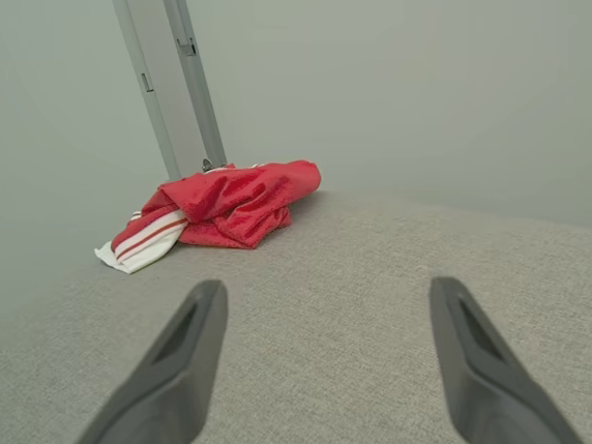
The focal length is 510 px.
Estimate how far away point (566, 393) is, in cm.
23.8
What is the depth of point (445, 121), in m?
0.69
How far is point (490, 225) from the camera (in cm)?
40.7
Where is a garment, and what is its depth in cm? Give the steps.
Position in the image: (219, 207)
Edges: (199, 174), (213, 245)
Apparent size = √((213 - 199)² + (245 - 174)²) = 72 px
Real size ≈ 6.7 cm
Distance from the camera = focal length × real size / apparent size = 510 × 6.7 / 72 = 47.5 cm
